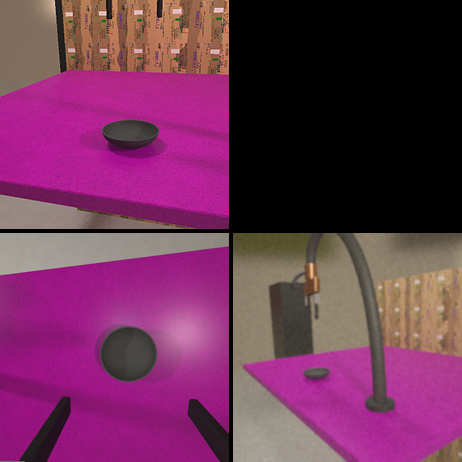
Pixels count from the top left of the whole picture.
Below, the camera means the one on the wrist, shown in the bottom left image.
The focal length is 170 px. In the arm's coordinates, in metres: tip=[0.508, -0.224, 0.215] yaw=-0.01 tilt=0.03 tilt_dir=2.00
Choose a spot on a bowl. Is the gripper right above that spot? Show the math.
Bowl: at (128, 353)
Spot straight below the gripper: (123, 348)
Error right in the image ~ 0.012 m
Error up in the image ~ -0.013 m
Image right, in the arm's axes = (cos(yaw), sin(yaw)) = (cos(-0.01), sin(-0.01)) = (1.000, -0.010)
Image up, in the arm's axes = (-sin(yaw), cos(yaw)) = (0.010, 1.000)
Move = error right * image right + error up * image up = 0.012 * (1.000, -0.010) + (-0.013) * (0.010, 1.000) = (0.012, -0.013) m
Target = tip + move = (0.508, -0.224) + (0.012, -0.013) = (0.520, -0.237) m
Length of the move = sqrt(0.012**2 + (-0.013)**2) = 0.018 m
Lined up (within 0.02 m)? 0.018 < 0.02, so yes
